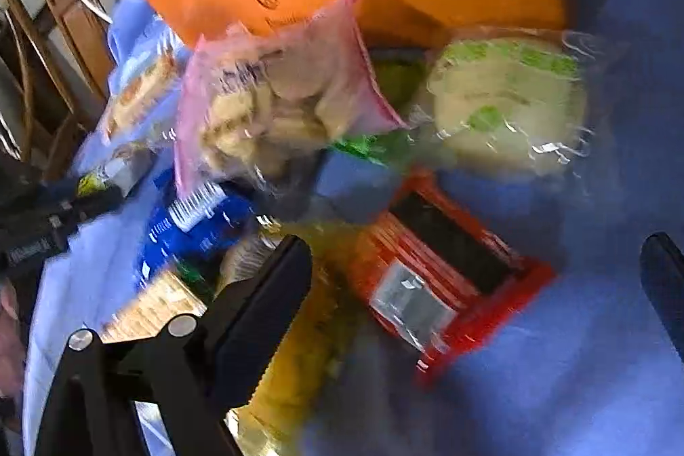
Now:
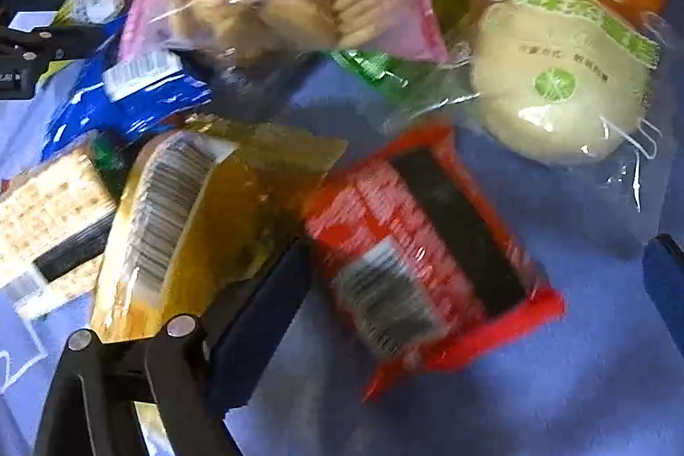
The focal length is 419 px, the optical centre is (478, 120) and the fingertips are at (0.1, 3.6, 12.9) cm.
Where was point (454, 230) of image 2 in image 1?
[441, 241]
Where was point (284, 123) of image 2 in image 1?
[316, 209]
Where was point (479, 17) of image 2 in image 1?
[426, 85]
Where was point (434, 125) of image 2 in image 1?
[417, 175]
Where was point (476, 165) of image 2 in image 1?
[458, 193]
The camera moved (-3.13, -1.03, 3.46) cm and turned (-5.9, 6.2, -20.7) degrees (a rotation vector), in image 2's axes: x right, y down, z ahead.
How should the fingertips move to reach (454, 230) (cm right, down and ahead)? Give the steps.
Match in image 1: (441, 241)
Lens distortion: small
Without the rotation = (441, 241) rotated by (5.9, -6.2, 20.7) degrees = (364, 170)
Shift in x = 364 - 454 = -90 px
Pixels from centre = 364 - 478 = -114 px
Depth = (focal length · move right - pixels from centre · move ahead) / shift = (419 · (-3.13) - (-114) · 3.46) / (-90) = (-1311.47 - (-394.44)) / (-90) = -917.03 / (-90) = 10.2 cm
Right of the camera = (x - centre x) · depth / focal length = (454 - 478) · 10.2 / 419 = -0.6 cm
Down from the camera = (y - centre y) · depth / focal length = (230 - 120) · 10.2 / 419 = 2.7 cm
From the fingertips = (right, down, depth) - fingertips = (-0.6, 2.7, 10.2) - (0.1, 3.6, 12.9) = (-0.7, -0.9, -2.7) cm
If I closed now, would that point be between the fingertips? maybe
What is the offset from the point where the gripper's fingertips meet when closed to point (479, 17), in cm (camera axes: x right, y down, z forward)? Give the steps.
Match in image 1: (426, 85)
Lens distortion: small
Without the rotation = (426, 85) rotated by (5.9, -6.2, 20.7) degrees = (403, 16)
Shift in x = 403 - 479 = -76 px
Pixels from centre = 403 - 478 = -75 px
Depth = (focal length · move right - pixels from centre · move ahead) / shift = (419 · (-3.13) - (-75) · 3.46) / (-76) = (-1311.47 - (-259.5)) / (-76) = -1051.97 / (-76) = 13.8 cm
Right of the camera = (x - centre x) · depth / focal length = (479 - 478) · 13.8 / 419 = 0.0 cm
Down from the camera = (y - centre y) · depth / focal length = (17 - 120) · 13.8 / 419 = -3.4 cm
From the fingertips = (right, down, depth) - fingertips = (0.0, -3.4, 13.8) - (0.1, 3.6, 12.9) = (-0.1, -7.0, 0.9) cm
If I closed now, would that point be between the fingertips? no
